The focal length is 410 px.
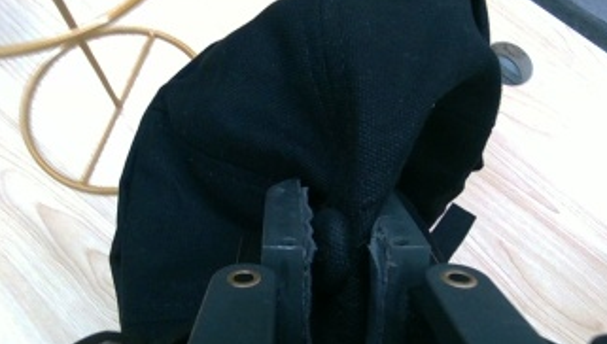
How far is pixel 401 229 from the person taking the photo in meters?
0.084

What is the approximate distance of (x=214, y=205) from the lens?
0.135 metres

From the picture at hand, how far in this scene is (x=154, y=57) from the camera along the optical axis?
1.202 feet

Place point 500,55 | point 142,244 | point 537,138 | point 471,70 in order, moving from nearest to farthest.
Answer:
point 471,70, point 142,244, point 537,138, point 500,55

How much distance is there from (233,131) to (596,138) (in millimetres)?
389

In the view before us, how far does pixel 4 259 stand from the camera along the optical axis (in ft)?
0.956

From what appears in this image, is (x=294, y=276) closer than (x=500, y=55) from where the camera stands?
Yes

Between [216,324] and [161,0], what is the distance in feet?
1.301

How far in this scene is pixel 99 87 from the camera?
0.350m

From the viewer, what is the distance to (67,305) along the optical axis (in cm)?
28.5

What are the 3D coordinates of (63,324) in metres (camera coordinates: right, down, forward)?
(-0.170, 0.108, 0.280)

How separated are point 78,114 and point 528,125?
39.5 cm

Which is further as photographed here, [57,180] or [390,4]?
[57,180]

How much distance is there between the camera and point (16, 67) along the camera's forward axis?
1.147 ft

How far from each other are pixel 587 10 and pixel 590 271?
1277mm

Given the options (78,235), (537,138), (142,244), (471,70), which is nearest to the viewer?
(471,70)

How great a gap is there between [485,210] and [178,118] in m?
0.288

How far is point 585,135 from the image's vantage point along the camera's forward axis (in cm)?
38.2

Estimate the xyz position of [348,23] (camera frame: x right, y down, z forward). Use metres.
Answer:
(0.012, -0.039, 0.109)

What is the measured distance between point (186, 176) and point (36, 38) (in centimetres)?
32.0

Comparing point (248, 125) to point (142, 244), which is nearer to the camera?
point (248, 125)

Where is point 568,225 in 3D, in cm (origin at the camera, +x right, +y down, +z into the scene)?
(22.1, 4.5, 34.8)

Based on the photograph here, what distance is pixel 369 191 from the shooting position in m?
0.090
